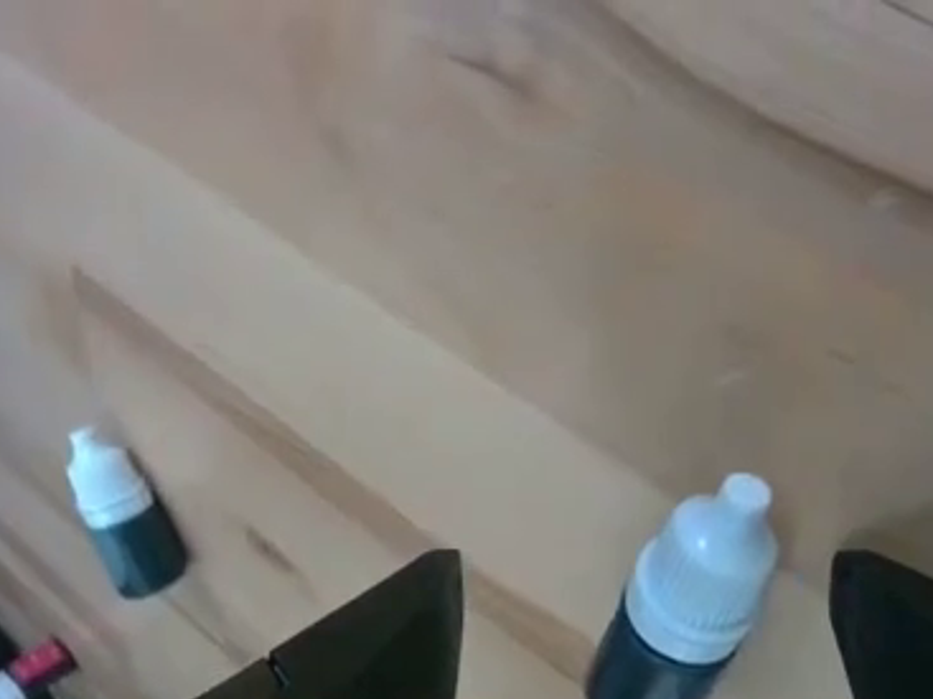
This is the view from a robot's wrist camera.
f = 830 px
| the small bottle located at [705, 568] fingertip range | 7 mm |
